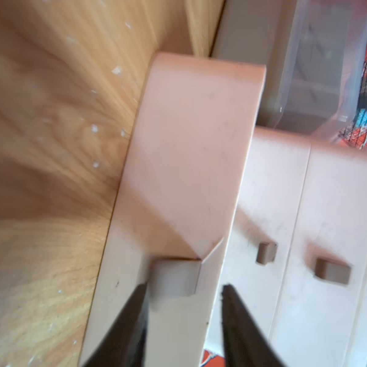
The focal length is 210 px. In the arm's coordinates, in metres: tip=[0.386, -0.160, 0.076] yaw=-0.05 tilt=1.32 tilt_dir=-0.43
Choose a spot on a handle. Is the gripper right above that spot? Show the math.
Handle: at (175, 278)
Spot straight below the gripper: (72, 259)
Offset right in the image ≈ 0.011 m
Offset up in the image ≈ -0.017 m
Image right, in the arm's axes = (cos(yaw), sin(yaw)) = (cos(-0.05), sin(-0.05)) = (0.999, -0.050)
Image up, in the arm's axes = (-sin(yaw), cos(yaw)) = (0.050, 0.999)
Move = offset right × image right + offset up × image up = 0.011 × (0.999, -0.050) + (-0.017) × (0.050, 0.999) = (0.010, -0.018) m
Goal = tip + move = (0.386, -0.160) + (0.010, -0.018) = (0.396, -0.178) m
Length of the move = √(0.010² + (-0.018)²) = 0.021 m
Lined up (within 0.02 m)? 0.021 ≥ 0.02, so no
